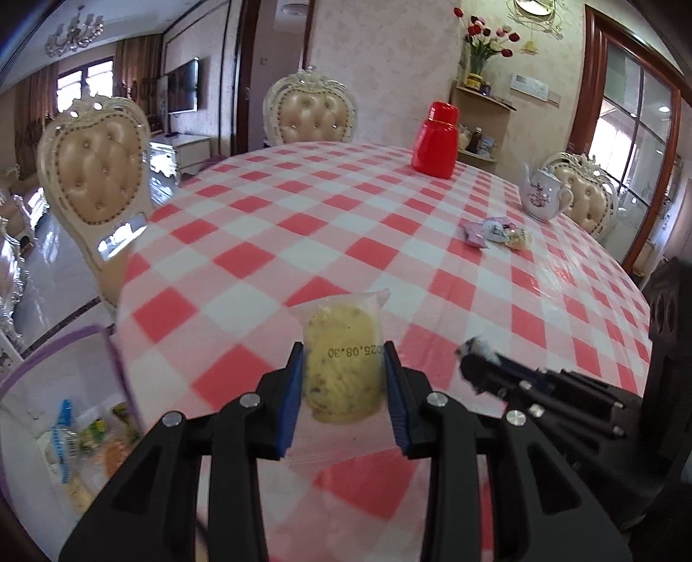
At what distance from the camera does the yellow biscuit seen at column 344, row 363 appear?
11 cm
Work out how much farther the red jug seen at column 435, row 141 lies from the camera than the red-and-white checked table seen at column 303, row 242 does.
32 cm
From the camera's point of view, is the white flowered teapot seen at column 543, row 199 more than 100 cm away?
no
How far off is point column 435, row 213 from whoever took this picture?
48 cm
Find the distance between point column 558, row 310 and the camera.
30 cm
